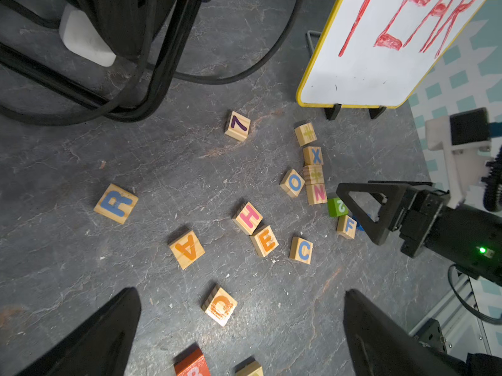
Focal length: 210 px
<question>How wide should I open the fingers to get around the block located at (116, 204)? Reply in plain English.</question>
<answer>The block located at (116, 204) is approximately 0.030 m in width.</answer>
<question>What is the depth value of the block located at (116, 204)? Reply in plain English.</question>
<answer>The image puts the block located at (116, 204) at a depth of 0.211 m.</answer>
